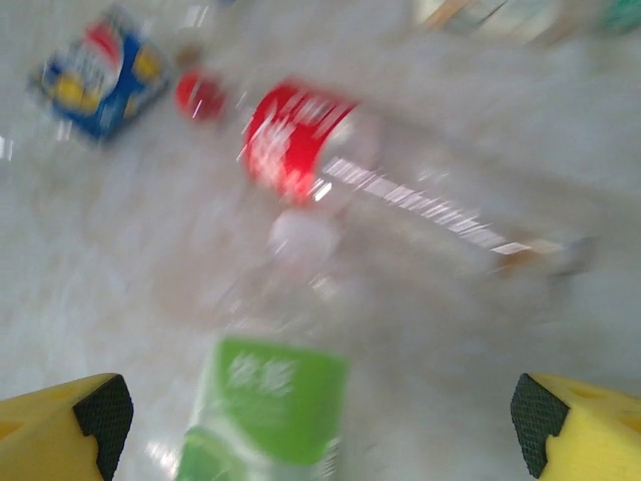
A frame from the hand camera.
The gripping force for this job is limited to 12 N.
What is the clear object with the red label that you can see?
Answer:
It is a clear plastic bottle lying on its side.
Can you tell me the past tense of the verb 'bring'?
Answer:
Brought.
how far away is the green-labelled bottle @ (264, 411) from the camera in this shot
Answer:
14.9 cm
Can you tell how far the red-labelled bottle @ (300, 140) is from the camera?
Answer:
18.5 cm
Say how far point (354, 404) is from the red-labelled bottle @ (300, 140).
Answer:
12.9 cm
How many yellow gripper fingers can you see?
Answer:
Two gripper fingers.
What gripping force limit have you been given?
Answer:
12 N.
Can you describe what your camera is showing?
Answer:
My camera shows a blurry view of clear plastic bottles and a small blue packet on a pale surface, with yellow gripper fingers at the bottom corners.
